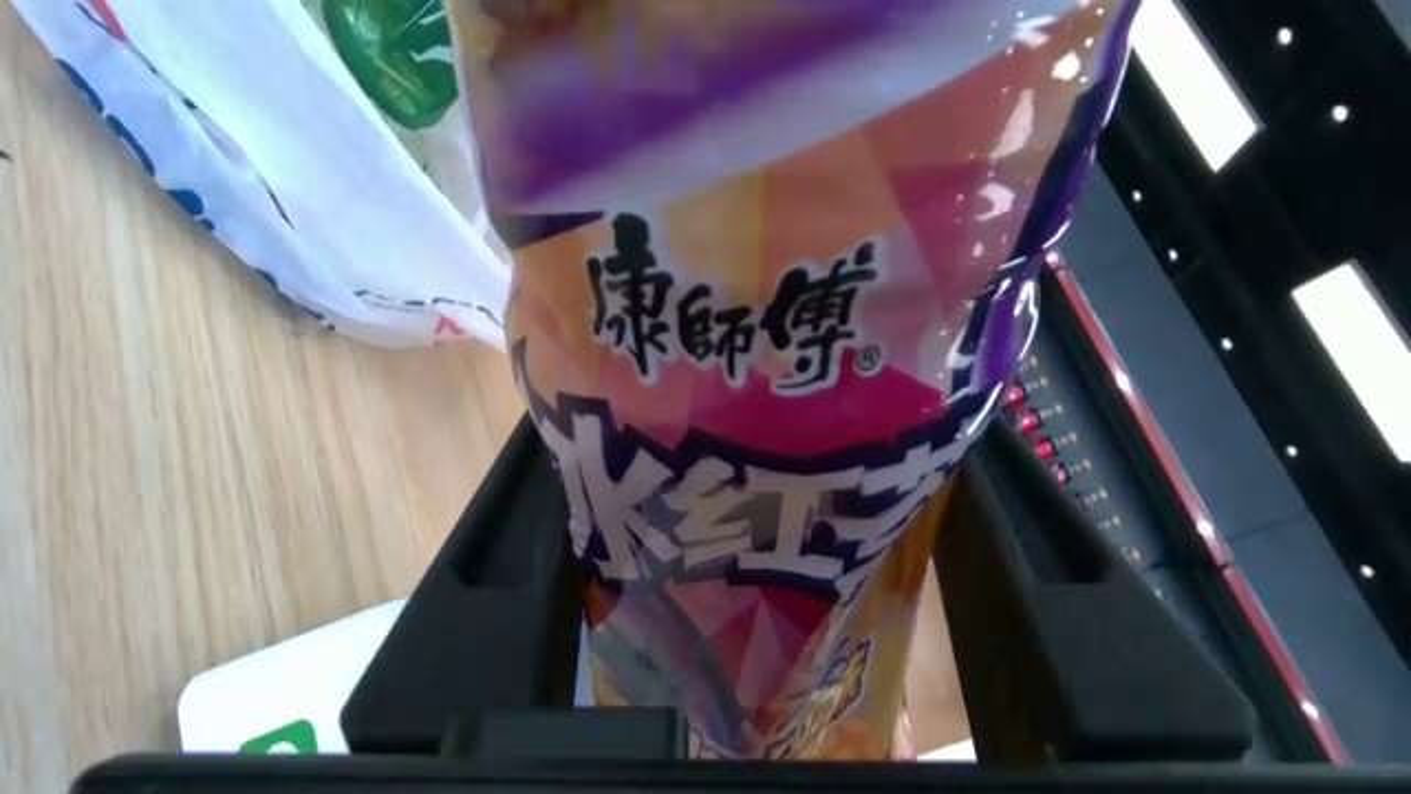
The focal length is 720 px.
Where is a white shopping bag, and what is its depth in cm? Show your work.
Location: (212, 78)
Edge pixels: (203, 224), (354, 82)
Apparent span = √((354 - 203)² + (224 - 82)²) = 207 px
Physical span ≈ 5.9 cm
Distance = focal length · physical span / apparent span = 720 · 5.9 / 207 = 20.5 cm
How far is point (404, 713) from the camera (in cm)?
6.4
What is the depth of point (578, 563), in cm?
8.9
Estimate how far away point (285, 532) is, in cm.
19.2
